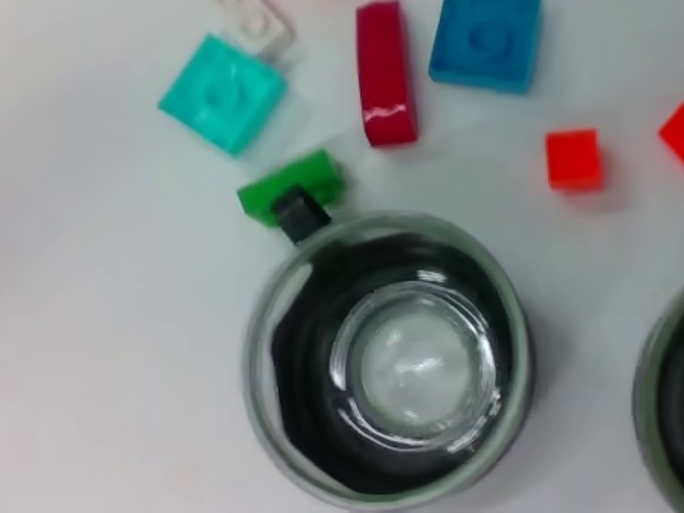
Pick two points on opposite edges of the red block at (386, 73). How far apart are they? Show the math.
True size: about 1.6 cm
Edges: (360, 77), (408, 70)
Size in pixels = sqrt((408 - 360)^2 + (77 - 70)^2) = 49 px
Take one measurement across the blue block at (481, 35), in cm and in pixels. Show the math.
True size: about 3.2 cm
Edges: (438, 29), (536, 44)
Size in pixels = sqrt((536 - 438)^2 + (44 - 29)^2) = 99 px
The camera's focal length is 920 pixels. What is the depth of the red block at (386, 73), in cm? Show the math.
Depth = focal length * true size / size in pixels = 920 * 1.6 / 49 = 30.0 cm
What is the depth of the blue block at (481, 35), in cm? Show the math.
Depth = focal length * true size / size in pixels = 920 * 3.2 / 99 = 29.7 cm
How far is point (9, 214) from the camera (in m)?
0.322
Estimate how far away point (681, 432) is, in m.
0.253
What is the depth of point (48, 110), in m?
0.333
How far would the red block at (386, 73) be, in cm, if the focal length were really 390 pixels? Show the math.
Depth = focal length * true size / size in pixels = 390 * 1.6 / 49 = 12.7 cm
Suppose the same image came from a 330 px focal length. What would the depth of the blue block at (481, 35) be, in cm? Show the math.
Depth = focal length * true size / size in pixels = 330 * 3.2 / 99 = 10.7 cm
